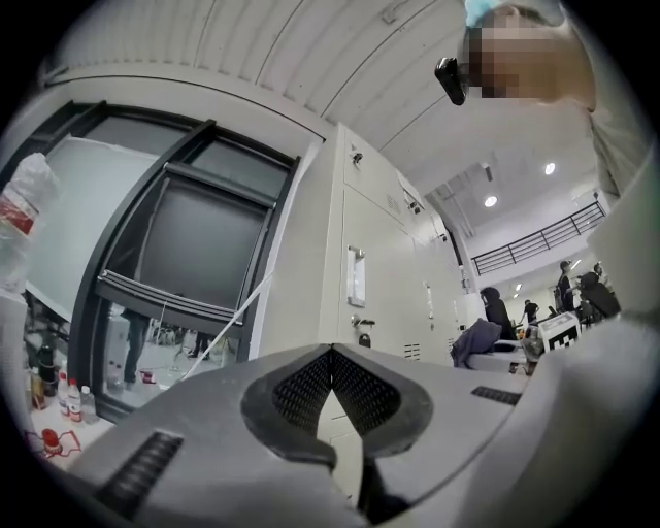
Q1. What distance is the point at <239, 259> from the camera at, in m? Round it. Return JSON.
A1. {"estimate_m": 0.87}

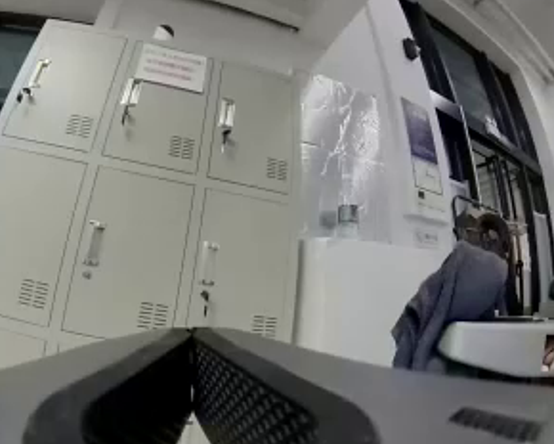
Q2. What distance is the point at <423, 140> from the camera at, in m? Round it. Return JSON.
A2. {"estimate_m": 2.05}

